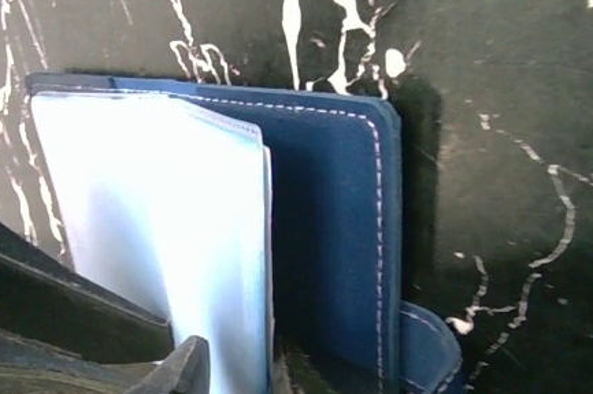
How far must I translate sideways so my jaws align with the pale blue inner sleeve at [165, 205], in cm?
Left: 2.1 centimetres.
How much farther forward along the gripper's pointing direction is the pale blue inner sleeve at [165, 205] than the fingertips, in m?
0.045 metres.
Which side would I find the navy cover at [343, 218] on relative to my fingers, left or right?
Right.
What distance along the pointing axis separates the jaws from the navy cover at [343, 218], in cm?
1.0 centimetres.
